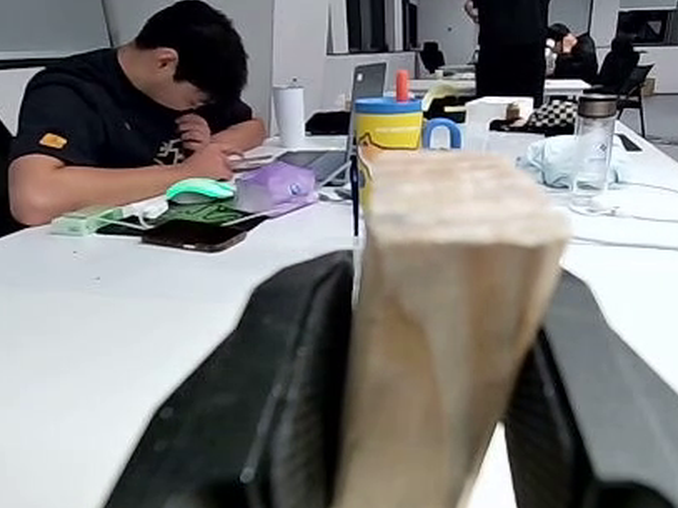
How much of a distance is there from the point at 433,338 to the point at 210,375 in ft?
0.092

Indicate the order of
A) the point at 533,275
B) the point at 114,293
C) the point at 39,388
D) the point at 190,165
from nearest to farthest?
the point at 533,275, the point at 39,388, the point at 114,293, the point at 190,165

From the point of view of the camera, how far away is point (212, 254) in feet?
2.332

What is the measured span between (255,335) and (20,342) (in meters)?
0.541

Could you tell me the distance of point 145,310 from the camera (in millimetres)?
564

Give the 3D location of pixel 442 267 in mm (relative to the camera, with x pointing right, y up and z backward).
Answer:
(13, -2, -61)

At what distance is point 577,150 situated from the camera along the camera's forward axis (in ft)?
2.745

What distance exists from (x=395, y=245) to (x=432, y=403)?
2.5 cm

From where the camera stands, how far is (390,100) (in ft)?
1.998

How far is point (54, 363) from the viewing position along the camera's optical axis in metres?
0.481

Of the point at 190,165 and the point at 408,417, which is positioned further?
the point at 190,165

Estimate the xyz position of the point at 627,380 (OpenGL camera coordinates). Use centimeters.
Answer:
(3.4, -1.5, -5.7)

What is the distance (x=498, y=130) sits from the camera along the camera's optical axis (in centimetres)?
159.3

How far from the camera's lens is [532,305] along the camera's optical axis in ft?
0.204

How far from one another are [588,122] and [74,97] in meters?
0.931

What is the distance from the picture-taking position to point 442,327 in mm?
65

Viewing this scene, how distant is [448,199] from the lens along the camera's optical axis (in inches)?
2.64

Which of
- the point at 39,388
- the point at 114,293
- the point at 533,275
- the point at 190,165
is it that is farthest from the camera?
the point at 190,165

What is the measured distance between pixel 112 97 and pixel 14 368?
0.772m

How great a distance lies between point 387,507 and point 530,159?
1032 millimetres

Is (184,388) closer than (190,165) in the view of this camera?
Yes

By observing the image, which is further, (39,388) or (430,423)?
(39,388)

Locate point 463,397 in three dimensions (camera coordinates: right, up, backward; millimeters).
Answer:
(17, -20, -69)
